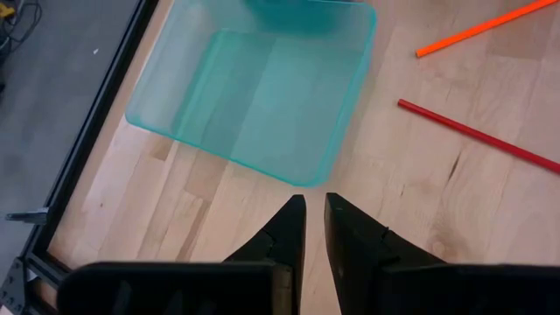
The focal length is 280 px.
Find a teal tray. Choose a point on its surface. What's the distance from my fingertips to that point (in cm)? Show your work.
Where the fingertips would meet: at (308, 209), depth ≈ 11.0 cm
Teal tray: at (255, 97), depth ≈ 36.4 cm
Forward = object depth − fingertip depth = 36.4 − 11.0 = 25.4 cm
Right of the fingertips ≈ -4.5 cm
Down from the fingertips ≈ -9.9 cm
Straight-line distance = √(forward² + right² + down²) = √(25.4² + (-4.5)² + (-9.9)²) = 27.6 cm
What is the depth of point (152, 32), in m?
0.45
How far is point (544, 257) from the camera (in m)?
0.23
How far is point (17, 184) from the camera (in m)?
2.07
